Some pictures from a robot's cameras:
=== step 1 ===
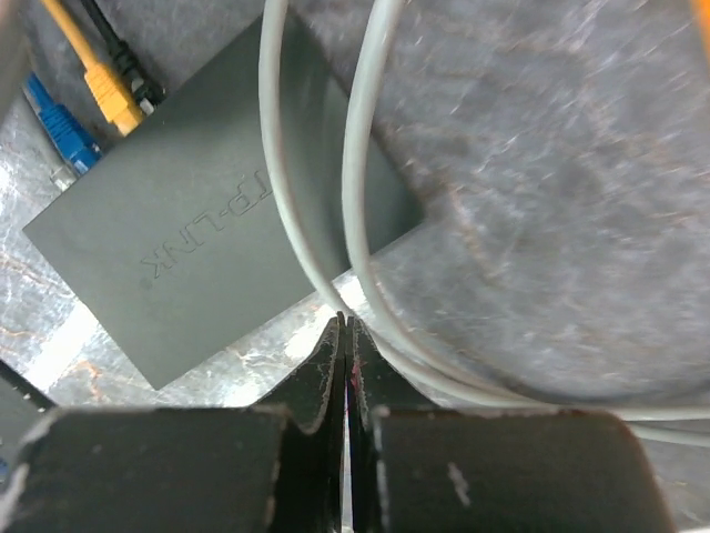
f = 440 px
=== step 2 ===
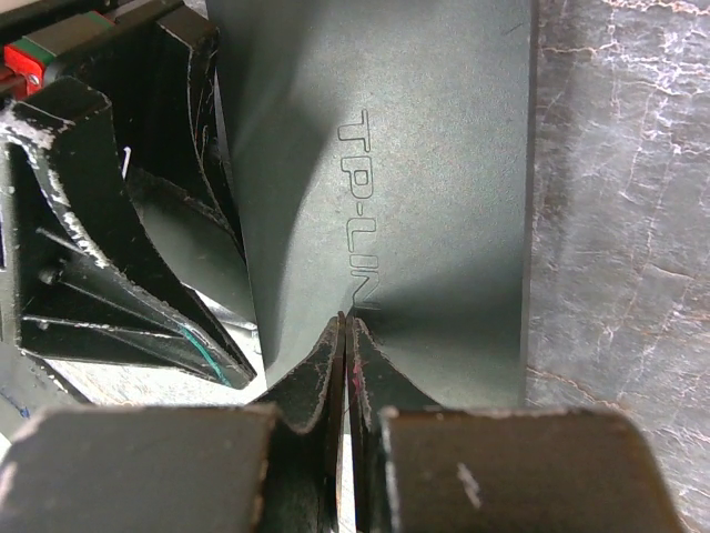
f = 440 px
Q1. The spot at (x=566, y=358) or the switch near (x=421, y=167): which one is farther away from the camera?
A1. The spot at (x=566, y=358)

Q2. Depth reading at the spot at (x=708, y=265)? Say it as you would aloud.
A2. One hundred twenty-three millimetres

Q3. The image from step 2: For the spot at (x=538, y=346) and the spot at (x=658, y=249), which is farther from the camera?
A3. The spot at (x=538, y=346)

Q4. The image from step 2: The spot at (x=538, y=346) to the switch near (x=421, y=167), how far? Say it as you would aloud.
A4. Seventy-seven millimetres

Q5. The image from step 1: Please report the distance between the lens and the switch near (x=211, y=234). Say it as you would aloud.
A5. One hundred eighty-eight millimetres

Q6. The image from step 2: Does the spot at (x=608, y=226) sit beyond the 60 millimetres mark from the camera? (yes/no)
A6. Yes

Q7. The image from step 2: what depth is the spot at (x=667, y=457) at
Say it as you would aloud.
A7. One hundred forty-four millimetres

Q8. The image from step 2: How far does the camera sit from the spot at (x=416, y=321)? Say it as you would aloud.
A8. One hundred forty-two millimetres

